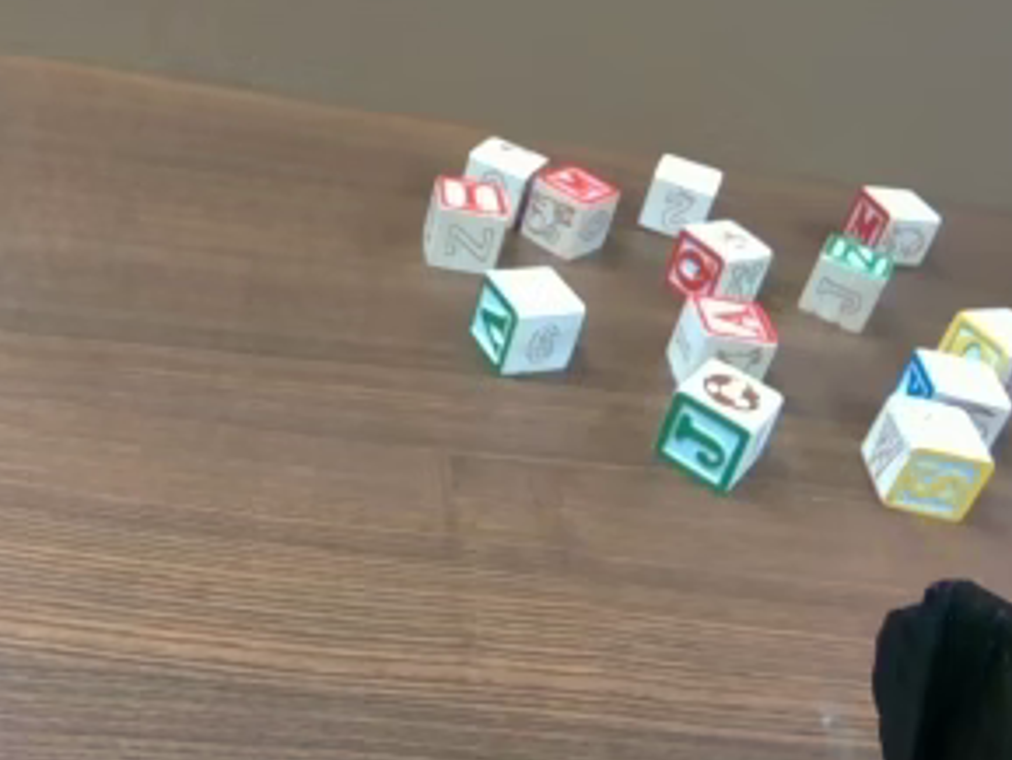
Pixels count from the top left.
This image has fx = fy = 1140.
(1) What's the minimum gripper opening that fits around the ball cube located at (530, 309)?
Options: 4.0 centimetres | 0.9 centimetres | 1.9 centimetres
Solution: 4.0 centimetres
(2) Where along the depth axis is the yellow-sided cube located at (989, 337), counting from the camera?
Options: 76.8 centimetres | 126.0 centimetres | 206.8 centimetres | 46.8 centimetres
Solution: 46.8 centimetres
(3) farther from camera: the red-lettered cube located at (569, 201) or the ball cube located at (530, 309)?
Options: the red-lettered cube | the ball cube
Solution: the red-lettered cube
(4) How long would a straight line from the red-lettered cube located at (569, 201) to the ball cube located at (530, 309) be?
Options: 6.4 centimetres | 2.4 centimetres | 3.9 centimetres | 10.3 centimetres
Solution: 10.3 centimetres
